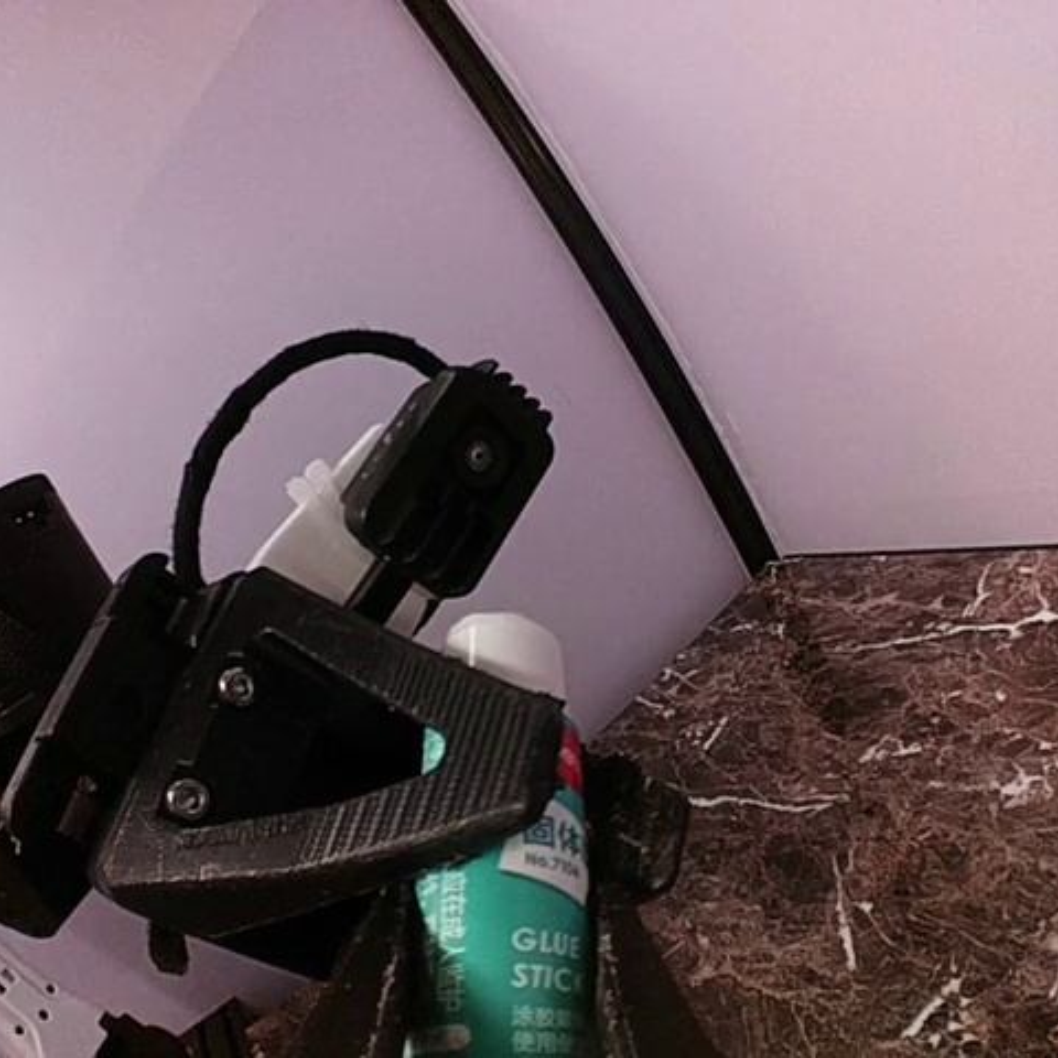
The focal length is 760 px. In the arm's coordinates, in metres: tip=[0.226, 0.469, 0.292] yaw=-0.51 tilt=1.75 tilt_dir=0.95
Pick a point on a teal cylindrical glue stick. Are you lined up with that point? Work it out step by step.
Teal cylindrical glue stick: at (510, 953)
Going straight down, the gripper lands at: (500, 913)
Offset right in the picture ≈ 0.005 m
Offset up in the picture ≈ -0.015 m
Picture right, in the arm's axes = (cos(yaw), sin(yaw)) = (cos(-0.51), sin(-0.51)) = (0.873, -0.488)
Picture up, in the arm's axes = (-sin(yaw), cos(yaw)) = (0.488, 0.873)
Move = offset right × picture right + offset up × picture up = 0.005 × (0.873, -0.488) + (-0.015) × (0.488, 0.873) = (-0.003, -0.016) m
Goal = tip + move = (0.226, 0.469) + (-0.003, -0.016) = (0.223, 0.453) m
Distance to move = √((-0.003)² + (-0.016)²) = 0.016 m
Lined up (within 0.02 m)? 0.016 < 0.02, so yes
